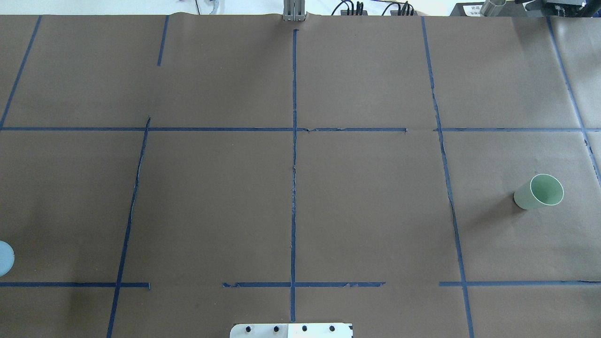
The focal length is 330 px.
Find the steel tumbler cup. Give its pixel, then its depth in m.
(488, 9), 1.081 m
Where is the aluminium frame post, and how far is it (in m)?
(294, 10), 0.992 m
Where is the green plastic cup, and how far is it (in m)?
(543, 190), 0.802 m
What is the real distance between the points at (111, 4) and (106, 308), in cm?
105.6
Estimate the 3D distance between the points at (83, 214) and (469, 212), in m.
0.964
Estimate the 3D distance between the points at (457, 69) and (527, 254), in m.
0.543
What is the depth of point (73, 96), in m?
0.930
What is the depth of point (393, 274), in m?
0.765
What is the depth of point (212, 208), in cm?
81.9
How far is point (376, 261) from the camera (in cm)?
78.1
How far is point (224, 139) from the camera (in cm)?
88.6
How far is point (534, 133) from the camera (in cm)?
89.6
